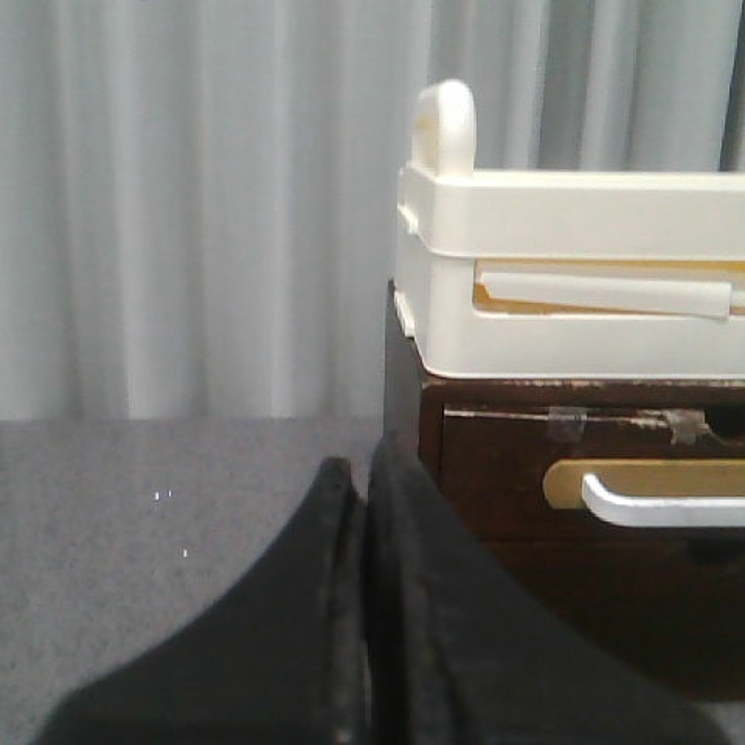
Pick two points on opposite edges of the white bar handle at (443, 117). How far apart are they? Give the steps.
Physical size ≈ 5.0 cm
Edges: (443, 81), (443, 174)
Size in the image = 174 − 81 = 93 px
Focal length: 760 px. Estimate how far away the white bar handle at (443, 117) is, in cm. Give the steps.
Depth = focal length × physical size / size in the image = 760 × 5.0 / 93 = 40.9 cm
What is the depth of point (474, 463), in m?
0.406
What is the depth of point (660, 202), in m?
0.382
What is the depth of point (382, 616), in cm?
9.7
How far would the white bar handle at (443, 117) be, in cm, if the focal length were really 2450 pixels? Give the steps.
Depth = focal length × physical size / size in the image = 2450 × 5.0 / 93 = 131.7 cm
